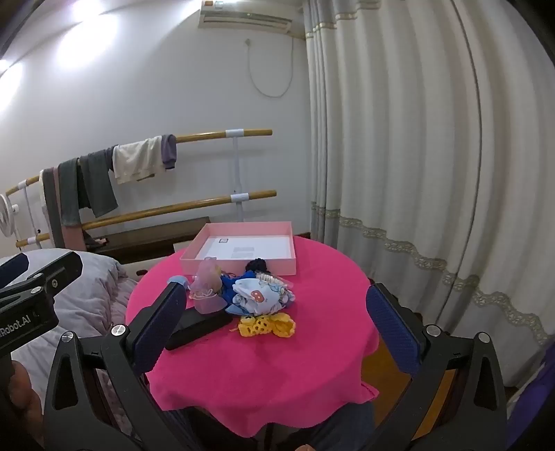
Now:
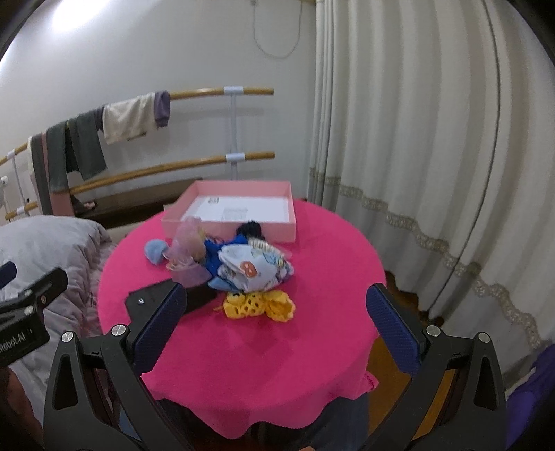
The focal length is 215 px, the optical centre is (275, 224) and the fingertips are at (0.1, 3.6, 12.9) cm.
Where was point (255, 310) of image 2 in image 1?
[264, 328]
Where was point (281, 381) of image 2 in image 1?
[286, 383]
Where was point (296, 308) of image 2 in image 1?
[297, 326]
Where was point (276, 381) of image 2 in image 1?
[282, 383]
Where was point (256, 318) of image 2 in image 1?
[265, 336]
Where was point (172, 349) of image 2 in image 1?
[195, 363]
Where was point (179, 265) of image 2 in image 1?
[201, 296]
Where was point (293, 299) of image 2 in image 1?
[294, 319]
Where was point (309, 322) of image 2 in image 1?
[309, 337]
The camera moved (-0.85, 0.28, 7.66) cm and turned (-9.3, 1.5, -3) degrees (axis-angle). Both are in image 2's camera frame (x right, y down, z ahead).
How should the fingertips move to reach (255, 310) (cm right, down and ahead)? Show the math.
Same point in image 1: (264, 328)
Lens distortion: too large to triangulate
Estimated depth: about 26.2 cm
Right of the camera: about -2.6 cm
Down from the camera: about 11.1 cm
From the fingertips = (right, down, depth) - fingertips = (-2.6, 11.1, 26.2) - (0.1, 3.6, 12.9) = (-2.7, 7.5, 13.3) cm
Would closing now pinch that exact spot? no
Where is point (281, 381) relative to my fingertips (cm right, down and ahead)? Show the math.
Same point in image 1: (286, 383)
Lens distortion: too large to triangulate
Estimated depth: about 19.4 cm
Right of the camera: about 0.7 cm
Down from the camera: about 17.8 cm
From the fingertips = (right, down, depth) - fingertips = (0.7, 17.8, 19.4) - (0.1, 3.6, 12.9) = (0.6, 14.2, 6.5) cm
Would closing now pinch that exact spot? no
